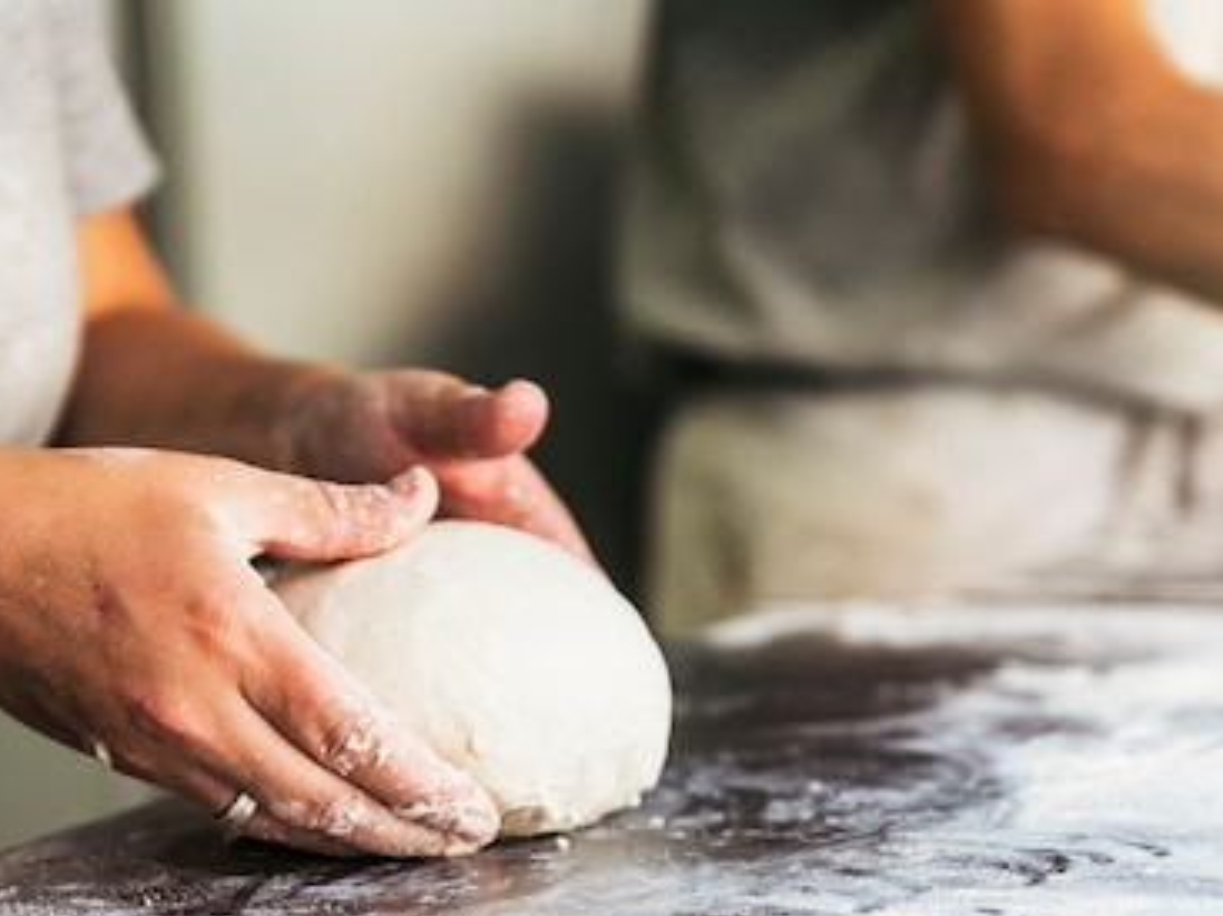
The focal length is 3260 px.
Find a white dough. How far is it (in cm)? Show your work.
Pixel: (502, 666)
Edges: (295, 569), (663, 767)
Apparent span = √((663 − 295)² + (767 − 569)²) = 418 px
Actual span ≈ 11.0 cm
Depth = focal length × actual span ÷ apparent span = 3260 × 11.0 ÷ 418 = 85.8 cm
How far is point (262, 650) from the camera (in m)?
0.769
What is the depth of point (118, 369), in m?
1.069
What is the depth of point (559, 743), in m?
0.851
